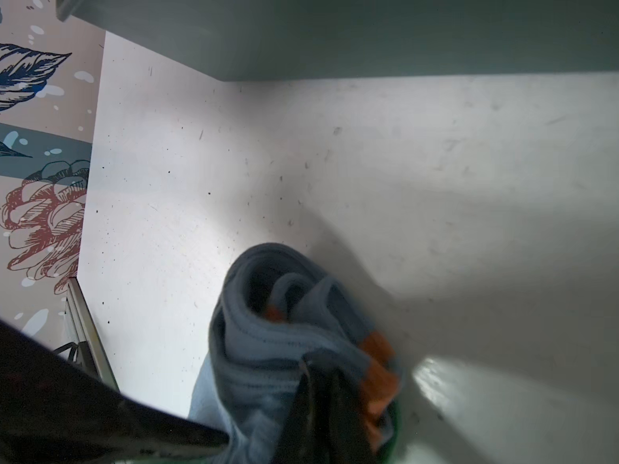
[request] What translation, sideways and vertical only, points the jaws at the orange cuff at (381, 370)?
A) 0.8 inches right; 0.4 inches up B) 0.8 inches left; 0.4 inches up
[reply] A) 0.8 inches right; 0.4 inches up
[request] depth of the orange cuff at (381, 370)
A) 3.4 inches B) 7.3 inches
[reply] A) 3.4 inches
